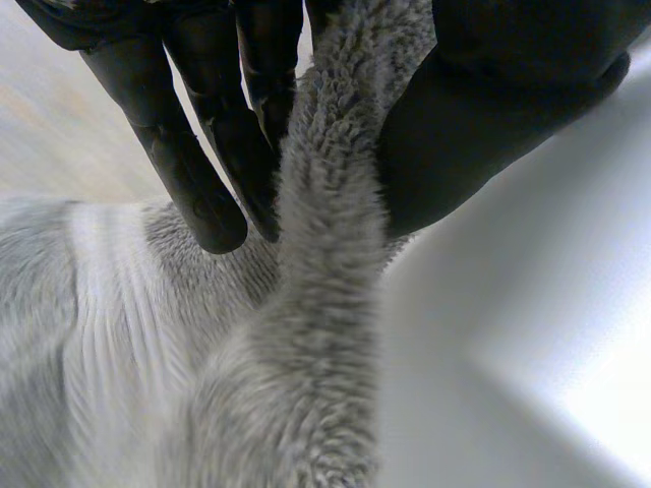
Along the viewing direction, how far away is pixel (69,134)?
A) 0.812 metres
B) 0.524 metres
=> B)
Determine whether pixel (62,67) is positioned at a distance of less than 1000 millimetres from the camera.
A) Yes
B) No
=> A)
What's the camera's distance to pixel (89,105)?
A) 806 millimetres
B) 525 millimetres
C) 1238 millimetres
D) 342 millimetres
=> B)
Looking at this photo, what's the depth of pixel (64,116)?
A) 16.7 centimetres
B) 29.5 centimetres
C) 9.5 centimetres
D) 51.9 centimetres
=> D)
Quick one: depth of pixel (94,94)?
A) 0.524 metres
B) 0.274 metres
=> A)
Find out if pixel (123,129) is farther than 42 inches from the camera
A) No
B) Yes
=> A)
